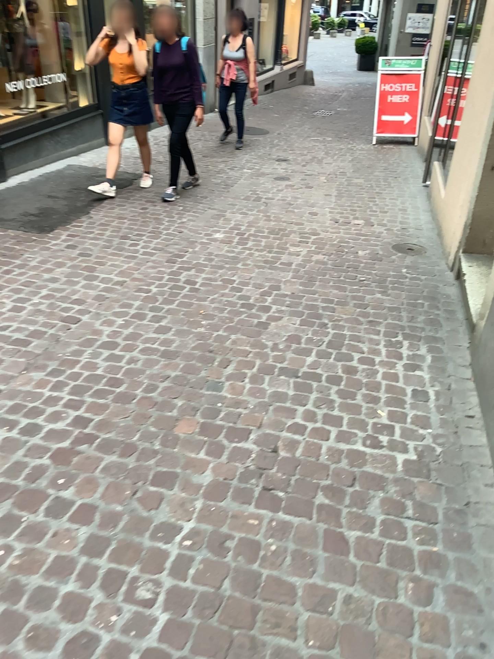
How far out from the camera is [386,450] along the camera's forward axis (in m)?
2.20

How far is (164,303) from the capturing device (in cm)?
332

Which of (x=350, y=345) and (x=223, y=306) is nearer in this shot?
(x=350, y=345)

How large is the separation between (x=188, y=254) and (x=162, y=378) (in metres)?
1.61

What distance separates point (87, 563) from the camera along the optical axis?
169 cm

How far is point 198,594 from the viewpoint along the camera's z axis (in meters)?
1.61

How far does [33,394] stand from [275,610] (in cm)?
147

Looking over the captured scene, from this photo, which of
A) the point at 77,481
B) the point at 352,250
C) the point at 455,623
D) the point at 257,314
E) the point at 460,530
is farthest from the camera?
the point at 352,250

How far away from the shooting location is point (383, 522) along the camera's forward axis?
73.5 inches

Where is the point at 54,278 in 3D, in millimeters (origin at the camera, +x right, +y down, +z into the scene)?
(-1260, -291, 3598)

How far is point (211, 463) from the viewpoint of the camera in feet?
6.95

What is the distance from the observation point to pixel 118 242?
420cm

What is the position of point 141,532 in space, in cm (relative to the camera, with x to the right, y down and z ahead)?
(-34, 69, 181)

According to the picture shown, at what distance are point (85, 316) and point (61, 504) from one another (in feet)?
4.75

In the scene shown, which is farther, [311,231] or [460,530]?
[311,231]

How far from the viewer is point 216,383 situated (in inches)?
102

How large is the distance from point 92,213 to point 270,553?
3.68m

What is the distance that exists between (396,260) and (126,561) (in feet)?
9.98

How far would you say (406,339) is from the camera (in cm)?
298

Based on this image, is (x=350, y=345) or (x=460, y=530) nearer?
(x=460, y=530)

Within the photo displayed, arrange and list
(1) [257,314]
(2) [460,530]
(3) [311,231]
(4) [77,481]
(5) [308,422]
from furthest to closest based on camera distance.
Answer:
(3) [311,231], (1) [257,314], (5) [308,422], (4) [77,481], (2) [460,530]

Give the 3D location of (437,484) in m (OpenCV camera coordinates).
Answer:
(0.71, 0.60, 2.03)

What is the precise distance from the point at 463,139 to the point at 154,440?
321 cm
